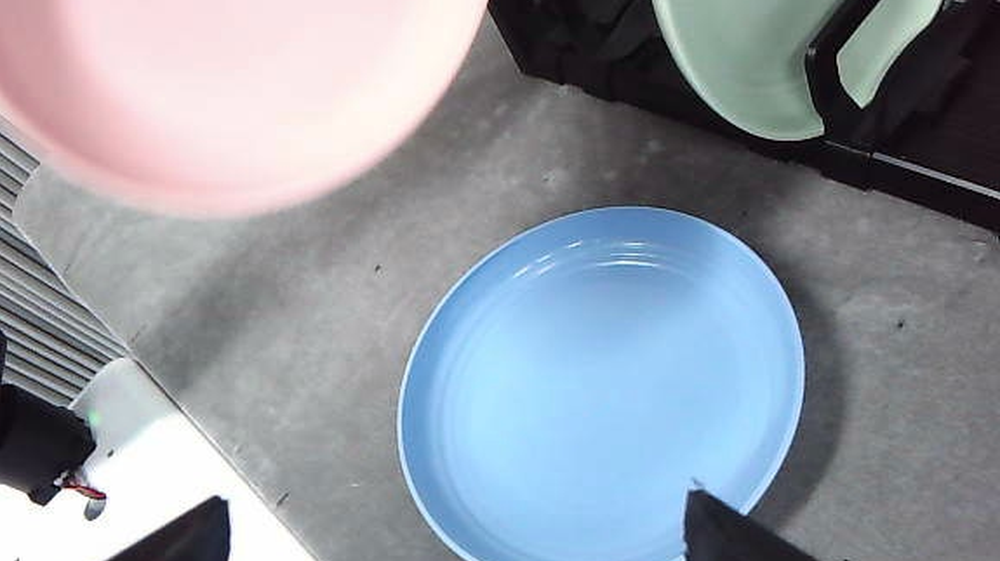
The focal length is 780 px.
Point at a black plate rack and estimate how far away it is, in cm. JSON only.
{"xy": [920, 143], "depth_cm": 36.9}
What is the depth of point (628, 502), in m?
0.35
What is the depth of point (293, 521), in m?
0.44
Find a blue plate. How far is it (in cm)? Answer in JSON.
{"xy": [607, 369], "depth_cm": 39.0}
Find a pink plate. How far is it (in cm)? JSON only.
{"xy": [209, 65], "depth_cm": 31.3}
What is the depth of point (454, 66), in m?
0.29
